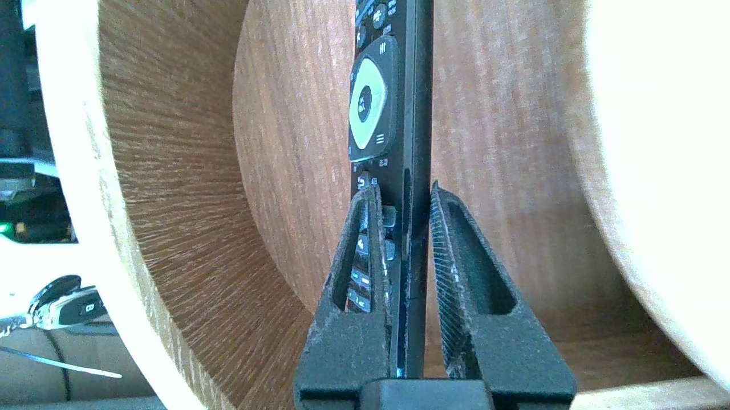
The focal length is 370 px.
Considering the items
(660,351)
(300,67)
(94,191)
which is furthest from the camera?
(300,67)

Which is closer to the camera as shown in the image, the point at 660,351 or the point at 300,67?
the point at 660,351

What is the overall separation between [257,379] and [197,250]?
0.063m

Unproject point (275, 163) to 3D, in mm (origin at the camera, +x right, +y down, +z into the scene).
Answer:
(-58, -28, 233)

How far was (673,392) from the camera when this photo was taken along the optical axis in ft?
0.509

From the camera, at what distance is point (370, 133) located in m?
0.134

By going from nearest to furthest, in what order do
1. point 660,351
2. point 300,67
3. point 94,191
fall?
point 94,191
point 660,351
point 300,67

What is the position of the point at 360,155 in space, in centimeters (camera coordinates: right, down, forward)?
(-0.3, -2.0, 14.3)

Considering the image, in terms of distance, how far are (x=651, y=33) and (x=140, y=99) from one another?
0.591 feet

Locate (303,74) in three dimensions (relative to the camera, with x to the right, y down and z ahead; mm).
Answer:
(-39, -82, 226)

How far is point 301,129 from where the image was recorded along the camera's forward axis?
0.230 meters

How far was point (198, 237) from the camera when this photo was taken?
6.70 inches

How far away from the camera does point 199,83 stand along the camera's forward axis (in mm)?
190

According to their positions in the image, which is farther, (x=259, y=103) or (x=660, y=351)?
(x=259, y=103)

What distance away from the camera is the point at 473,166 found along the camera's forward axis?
0.215 m

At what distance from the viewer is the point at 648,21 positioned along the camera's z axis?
0.109 meters

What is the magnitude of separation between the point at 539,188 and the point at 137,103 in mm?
207

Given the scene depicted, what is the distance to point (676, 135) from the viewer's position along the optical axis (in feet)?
0.369

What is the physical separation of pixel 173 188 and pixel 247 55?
109mm

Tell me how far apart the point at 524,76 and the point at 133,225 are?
20.8 cm

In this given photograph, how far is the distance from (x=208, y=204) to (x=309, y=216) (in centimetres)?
6.6

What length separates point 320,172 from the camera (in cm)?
23.1

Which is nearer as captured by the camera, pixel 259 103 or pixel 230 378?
pixel 230 378
